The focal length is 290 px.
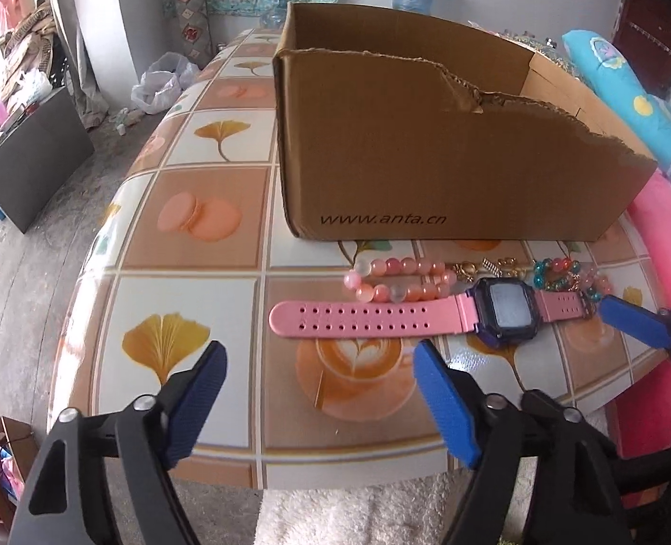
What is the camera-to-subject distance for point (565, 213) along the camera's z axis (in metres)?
0.18

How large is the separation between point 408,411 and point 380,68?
0.519ft

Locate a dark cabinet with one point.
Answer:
[37,161]

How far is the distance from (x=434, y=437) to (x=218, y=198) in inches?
8.28

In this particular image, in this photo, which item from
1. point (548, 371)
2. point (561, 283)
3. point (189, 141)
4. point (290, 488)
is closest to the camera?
point (290, 488)

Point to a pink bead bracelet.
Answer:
(395,279)

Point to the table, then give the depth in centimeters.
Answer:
[185, 300], 15.8 centimeters

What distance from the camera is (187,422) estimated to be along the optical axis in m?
0.07

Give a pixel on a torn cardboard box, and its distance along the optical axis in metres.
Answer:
(438, 156), 0.133 metres

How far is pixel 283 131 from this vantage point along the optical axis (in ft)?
0.39

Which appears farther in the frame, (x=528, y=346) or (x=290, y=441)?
(x=528, y=346)

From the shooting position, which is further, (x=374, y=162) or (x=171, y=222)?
(x=171, y=222)

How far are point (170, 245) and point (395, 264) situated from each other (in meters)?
0.15

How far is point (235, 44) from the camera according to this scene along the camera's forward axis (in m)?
0.42

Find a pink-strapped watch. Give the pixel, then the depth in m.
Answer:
(414, 317), 0.164 m

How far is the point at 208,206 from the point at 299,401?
148 millimetres

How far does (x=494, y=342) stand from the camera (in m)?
0.15

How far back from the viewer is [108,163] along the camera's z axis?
0.93 m

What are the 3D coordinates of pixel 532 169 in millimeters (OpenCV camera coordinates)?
(119, -61, 139)

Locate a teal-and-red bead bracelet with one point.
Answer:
[557, 274]

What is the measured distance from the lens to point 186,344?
0.472 feet

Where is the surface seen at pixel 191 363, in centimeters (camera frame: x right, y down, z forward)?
(-7.7, 4.9, 13.9)

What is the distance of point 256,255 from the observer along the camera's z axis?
0.18 metres
